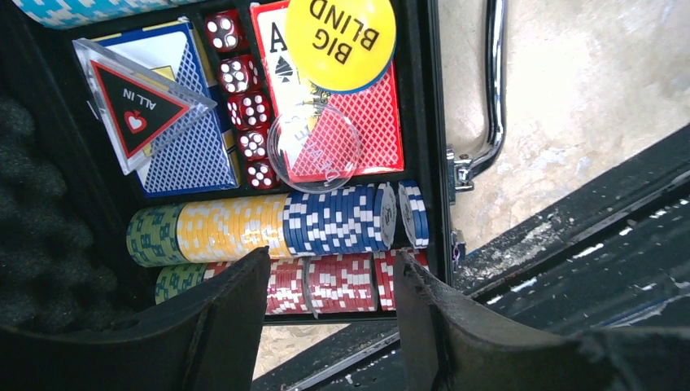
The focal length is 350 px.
Input: Distance of point x=432, y=252 from the lens (centimetres)? No need to be exact. Number only.
Output: 20
Input: Which is closer to where the photo was taken from, point x=386, y=265 or point x=477, y=288?
Output: point x=386, y=265
Input: distance camera point x=197, y=193
[centimetres] No need to be exact. Number only.
Output: 21
Input: Tell me the distance from the camera to point x=89, y=237. [centimetres] No need to be exact. Number only.
Output: 21
